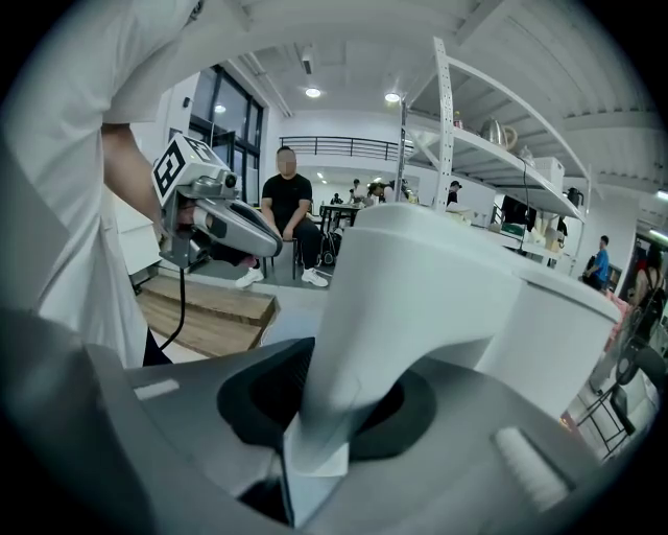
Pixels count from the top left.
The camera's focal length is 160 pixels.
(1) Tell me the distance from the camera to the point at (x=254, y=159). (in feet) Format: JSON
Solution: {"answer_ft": 16.1}
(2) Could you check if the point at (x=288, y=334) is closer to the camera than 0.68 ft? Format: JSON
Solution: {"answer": false}
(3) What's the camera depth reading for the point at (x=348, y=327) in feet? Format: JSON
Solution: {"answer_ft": 0.2}
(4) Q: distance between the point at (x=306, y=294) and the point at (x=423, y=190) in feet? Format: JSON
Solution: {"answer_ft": 20.5}
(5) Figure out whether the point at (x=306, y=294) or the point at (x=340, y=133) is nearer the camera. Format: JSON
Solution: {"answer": "point at (x=306, y=294)"}
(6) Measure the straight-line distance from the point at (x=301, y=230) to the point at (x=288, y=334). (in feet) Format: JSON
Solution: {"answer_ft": 4.2}
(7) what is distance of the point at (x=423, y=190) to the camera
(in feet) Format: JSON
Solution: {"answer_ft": 17.5}
